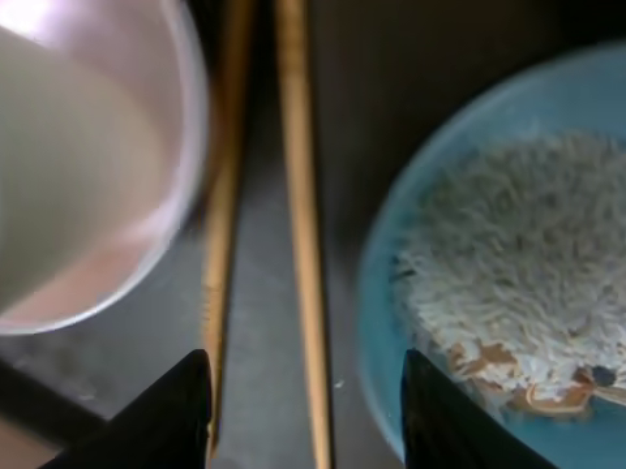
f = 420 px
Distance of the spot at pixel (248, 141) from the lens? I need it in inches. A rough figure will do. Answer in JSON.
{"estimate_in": 6}

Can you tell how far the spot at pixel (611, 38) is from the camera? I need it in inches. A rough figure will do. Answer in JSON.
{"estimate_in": 5}

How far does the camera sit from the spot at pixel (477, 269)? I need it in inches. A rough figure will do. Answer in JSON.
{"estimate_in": 5}

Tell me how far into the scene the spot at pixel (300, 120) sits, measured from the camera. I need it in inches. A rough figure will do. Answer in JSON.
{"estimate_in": 6}

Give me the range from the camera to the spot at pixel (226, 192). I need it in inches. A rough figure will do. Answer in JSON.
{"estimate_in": 6}

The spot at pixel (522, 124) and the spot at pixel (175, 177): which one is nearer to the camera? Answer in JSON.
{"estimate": "spot at pixel (522, 124)"}

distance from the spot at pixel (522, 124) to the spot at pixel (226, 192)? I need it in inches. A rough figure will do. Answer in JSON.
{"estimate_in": 4}

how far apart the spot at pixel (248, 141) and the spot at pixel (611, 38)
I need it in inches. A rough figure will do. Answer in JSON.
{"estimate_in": 5}

